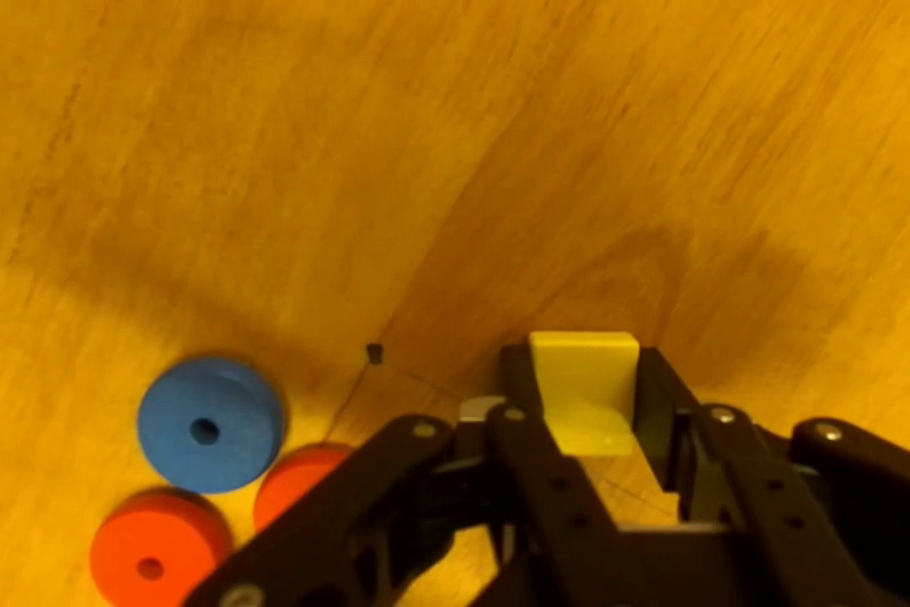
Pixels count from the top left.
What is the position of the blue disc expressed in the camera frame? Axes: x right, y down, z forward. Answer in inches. (-2.8, 1.3, 6.8)
